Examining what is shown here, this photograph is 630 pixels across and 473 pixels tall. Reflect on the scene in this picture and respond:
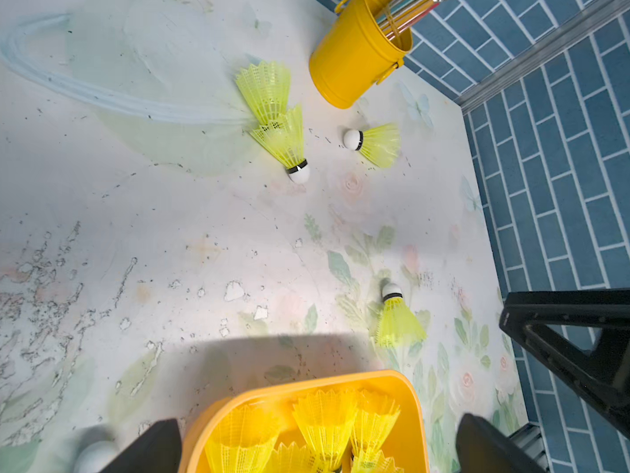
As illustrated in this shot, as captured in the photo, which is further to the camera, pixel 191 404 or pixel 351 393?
pixel 351 393

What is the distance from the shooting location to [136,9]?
1.023 feet

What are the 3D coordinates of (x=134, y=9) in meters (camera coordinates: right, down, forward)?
(-0.180, -0.211, 0.310)

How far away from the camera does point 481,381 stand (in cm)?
52.3

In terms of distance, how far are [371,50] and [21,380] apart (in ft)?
1.503

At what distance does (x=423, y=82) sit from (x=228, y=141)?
53.2cm

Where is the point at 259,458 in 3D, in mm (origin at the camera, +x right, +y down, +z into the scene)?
(-41, 156, 215)

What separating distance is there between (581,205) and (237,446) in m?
0.722

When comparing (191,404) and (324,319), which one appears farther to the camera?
(324,319)

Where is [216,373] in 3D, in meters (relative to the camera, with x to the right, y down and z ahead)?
(-0.089, 0.117, 0.265)

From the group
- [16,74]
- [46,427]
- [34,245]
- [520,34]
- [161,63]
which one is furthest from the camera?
[520,34]

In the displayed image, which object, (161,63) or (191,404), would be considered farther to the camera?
(161,63)

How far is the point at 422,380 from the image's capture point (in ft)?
1.397

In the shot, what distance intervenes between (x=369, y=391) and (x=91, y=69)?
38.8 centimetres

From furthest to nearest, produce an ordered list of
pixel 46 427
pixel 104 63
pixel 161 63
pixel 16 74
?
pixel 161 63
pixel 104 63
pixel 16 74
pixel 46 427

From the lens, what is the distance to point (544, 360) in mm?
172

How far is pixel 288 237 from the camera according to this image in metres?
0.350

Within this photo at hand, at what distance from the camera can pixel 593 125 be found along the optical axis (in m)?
0.585

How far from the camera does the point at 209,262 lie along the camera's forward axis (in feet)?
0.944

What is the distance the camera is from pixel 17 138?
22.7 cm

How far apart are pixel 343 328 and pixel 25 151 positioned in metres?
0.332

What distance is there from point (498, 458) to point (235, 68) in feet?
1.329

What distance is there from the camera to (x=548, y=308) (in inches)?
7.66
